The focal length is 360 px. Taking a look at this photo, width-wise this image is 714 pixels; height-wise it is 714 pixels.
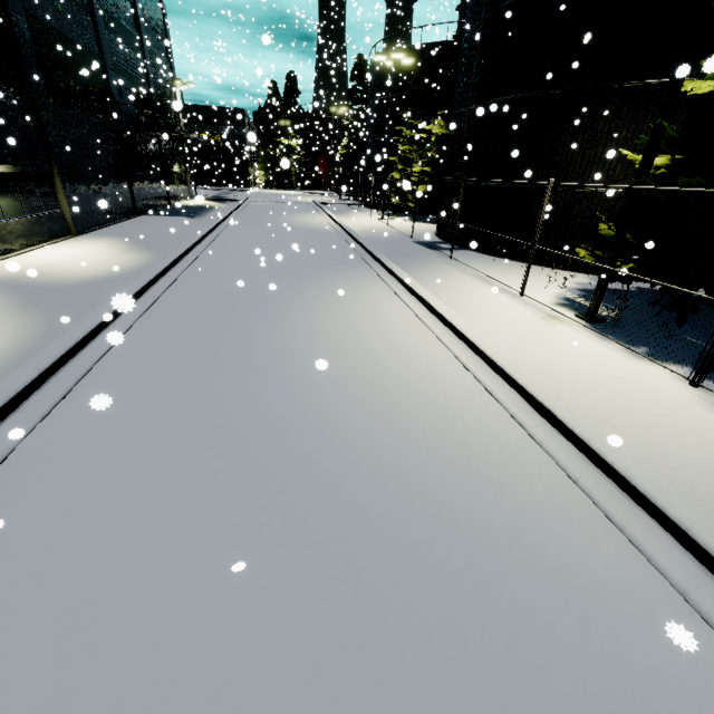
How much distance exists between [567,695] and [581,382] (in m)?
5.07

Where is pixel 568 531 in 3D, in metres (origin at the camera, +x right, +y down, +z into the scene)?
(2.15, 1.77, 3.62)

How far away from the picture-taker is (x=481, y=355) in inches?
270

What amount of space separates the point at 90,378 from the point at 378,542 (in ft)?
17.3

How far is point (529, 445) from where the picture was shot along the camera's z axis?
15.8 ft

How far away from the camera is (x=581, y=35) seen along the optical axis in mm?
11867

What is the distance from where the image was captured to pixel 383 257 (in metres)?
14.1

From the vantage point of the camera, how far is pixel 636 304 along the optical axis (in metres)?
10.6

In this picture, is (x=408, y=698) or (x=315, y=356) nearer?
(x=408, y=698)

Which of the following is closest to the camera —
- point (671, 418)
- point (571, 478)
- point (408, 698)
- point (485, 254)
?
point (408, 698)

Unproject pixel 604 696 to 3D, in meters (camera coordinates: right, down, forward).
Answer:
(1.70, 2.34, 2.46)

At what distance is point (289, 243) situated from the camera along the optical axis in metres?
17.3

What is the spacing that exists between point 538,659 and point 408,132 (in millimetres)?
32187

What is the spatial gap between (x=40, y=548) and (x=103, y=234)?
1763cm

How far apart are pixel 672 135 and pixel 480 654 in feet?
32.4

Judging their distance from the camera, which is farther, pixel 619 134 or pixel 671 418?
pixel 619 134

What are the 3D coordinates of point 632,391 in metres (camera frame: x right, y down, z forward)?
(4.62, 0.57, 5.99)

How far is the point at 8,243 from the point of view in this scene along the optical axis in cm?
1218

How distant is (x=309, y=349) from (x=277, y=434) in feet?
8.66

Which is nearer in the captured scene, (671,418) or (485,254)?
(671,418)

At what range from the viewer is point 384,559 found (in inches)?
129

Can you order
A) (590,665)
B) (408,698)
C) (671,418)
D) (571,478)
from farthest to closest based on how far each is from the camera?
(671,418) > (571,478) > (590,665) > (408,698)

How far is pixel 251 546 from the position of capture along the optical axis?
10.9 ft
